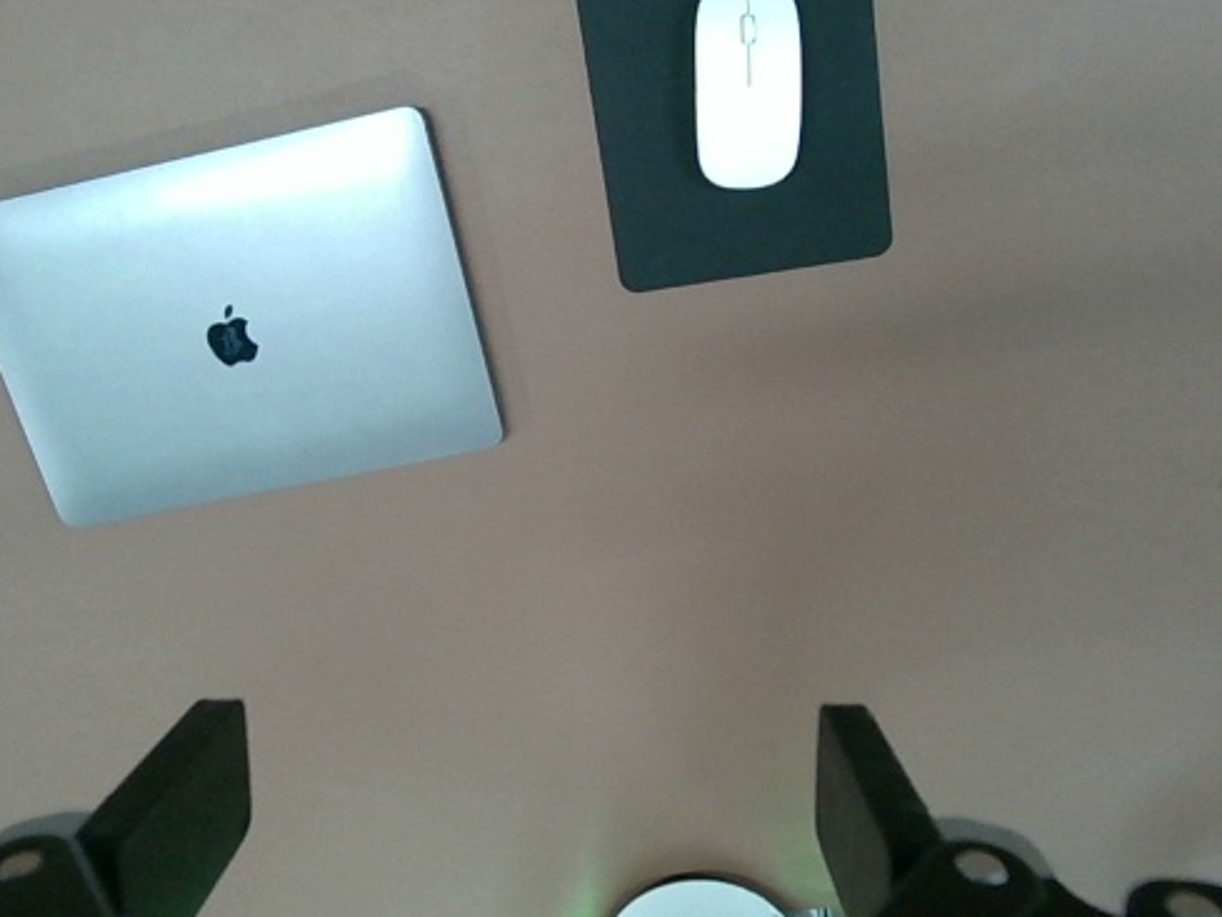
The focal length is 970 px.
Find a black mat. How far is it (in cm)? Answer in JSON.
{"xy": [648, 206], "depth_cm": 57.9}
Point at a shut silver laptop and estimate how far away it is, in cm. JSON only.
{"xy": [238, 316], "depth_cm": 59.6}
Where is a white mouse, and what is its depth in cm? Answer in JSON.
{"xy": [748, 83], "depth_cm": 53.3}
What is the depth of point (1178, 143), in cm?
56.0
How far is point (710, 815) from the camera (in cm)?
70.2
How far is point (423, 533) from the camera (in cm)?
64.4
